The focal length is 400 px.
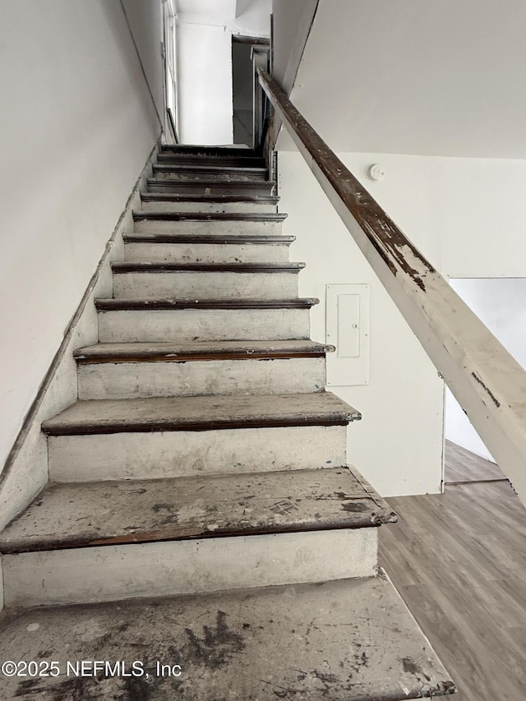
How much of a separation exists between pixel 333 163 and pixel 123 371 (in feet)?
3.02

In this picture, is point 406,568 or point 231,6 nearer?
point 406,568

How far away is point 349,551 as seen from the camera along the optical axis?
0.91 m

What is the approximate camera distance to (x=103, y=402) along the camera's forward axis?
1285 mm

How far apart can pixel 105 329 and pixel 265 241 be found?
90 cm

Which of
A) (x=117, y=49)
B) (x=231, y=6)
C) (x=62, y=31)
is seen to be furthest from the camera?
(x=231, y=6)

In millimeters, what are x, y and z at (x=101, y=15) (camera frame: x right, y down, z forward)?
(-693, -1440, 1721)

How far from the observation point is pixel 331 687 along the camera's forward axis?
0.65 metres

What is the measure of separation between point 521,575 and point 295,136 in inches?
101

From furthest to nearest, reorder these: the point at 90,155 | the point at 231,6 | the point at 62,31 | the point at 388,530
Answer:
the point at 231,6 > the point at 388,530 > the point at 90,155 > the point at 62,31

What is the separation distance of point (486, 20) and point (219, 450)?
6.11 ft

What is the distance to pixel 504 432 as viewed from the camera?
0.44 metres

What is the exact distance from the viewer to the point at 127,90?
2.22 m

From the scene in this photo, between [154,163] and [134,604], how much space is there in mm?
3065

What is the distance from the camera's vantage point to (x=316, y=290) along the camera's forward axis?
2986 mm

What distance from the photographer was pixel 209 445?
1.11 m

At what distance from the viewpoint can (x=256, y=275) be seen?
5.89 feet

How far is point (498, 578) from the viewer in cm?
221

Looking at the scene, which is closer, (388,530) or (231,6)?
(388,530)

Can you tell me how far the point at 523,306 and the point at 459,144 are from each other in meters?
2.23

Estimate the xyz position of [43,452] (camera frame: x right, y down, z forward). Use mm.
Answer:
(-575, 267, 1052)

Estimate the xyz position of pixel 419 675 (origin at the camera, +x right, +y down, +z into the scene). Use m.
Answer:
(0.26, 0.54, 0.66)

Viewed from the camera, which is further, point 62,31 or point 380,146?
point 380,146
